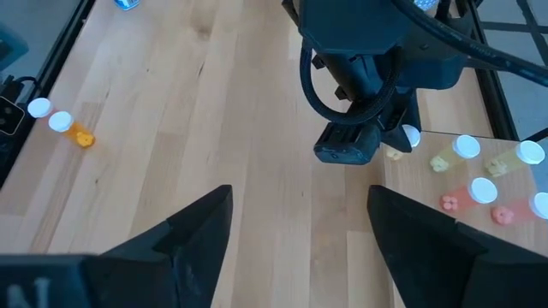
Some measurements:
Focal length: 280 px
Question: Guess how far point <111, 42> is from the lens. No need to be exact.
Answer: 0.49 metres.

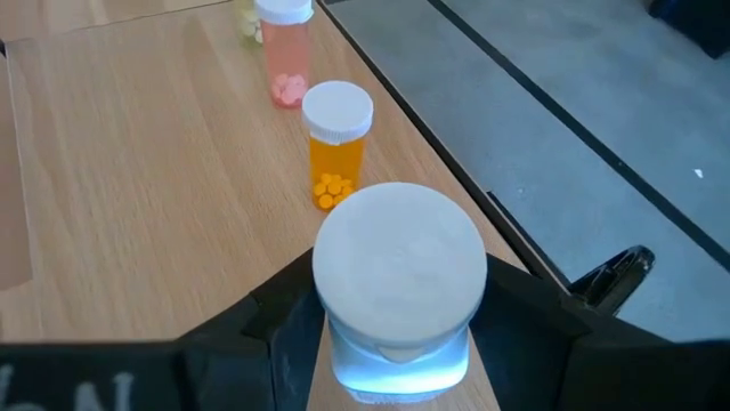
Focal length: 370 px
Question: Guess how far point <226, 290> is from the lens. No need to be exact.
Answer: 0.15 metres.

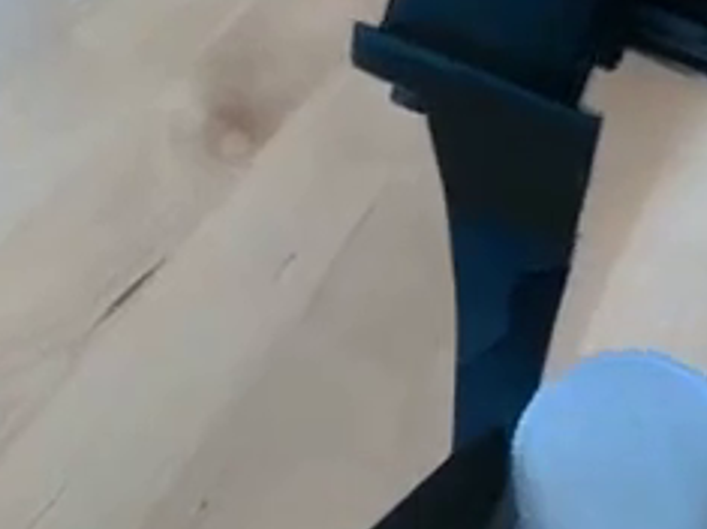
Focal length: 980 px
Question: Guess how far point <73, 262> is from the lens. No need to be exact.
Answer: 0.35 metres.

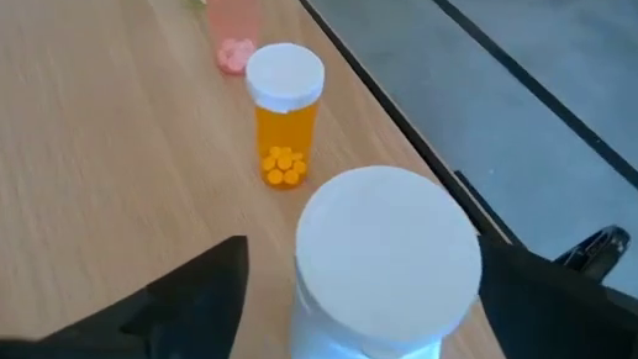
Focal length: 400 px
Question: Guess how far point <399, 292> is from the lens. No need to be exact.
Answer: 0.07 metres.

